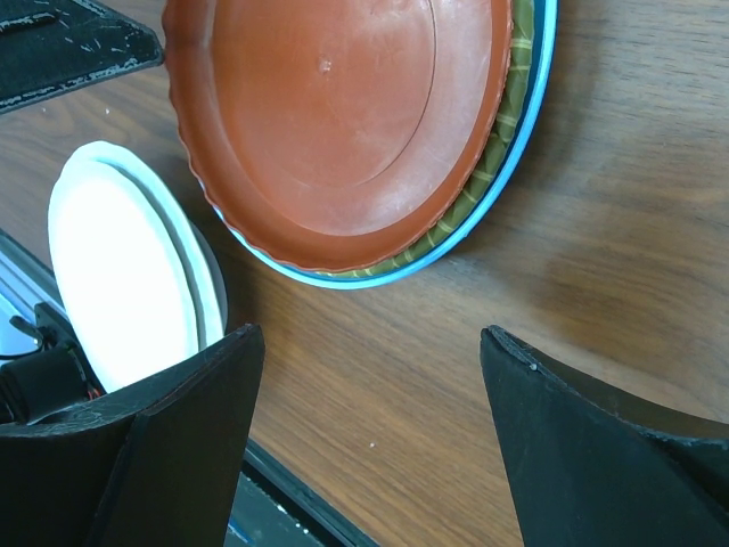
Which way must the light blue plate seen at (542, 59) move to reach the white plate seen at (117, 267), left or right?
left
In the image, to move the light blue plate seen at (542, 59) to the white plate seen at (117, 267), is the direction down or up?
down
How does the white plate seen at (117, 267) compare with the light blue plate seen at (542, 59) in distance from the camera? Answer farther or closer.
farther
